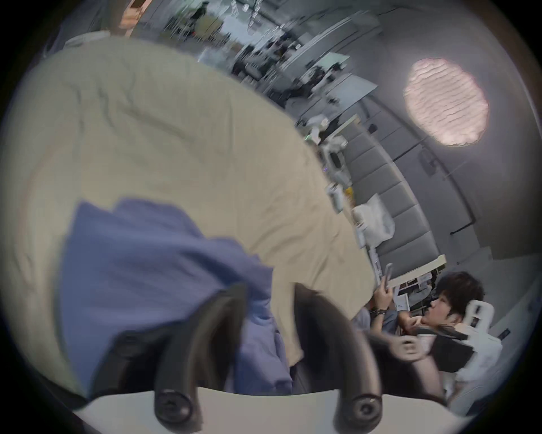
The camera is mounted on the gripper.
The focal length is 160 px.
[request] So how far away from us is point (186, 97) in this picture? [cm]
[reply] Approximately 27.7cm
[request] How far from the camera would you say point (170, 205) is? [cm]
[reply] Approximately 16.3cm
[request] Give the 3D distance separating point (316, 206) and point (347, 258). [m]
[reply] Approximately 0.196m
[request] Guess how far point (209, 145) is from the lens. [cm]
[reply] Approximately 26.3cm
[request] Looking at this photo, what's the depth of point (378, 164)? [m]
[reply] Approximately 0.826m
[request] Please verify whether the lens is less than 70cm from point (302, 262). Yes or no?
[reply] Yes
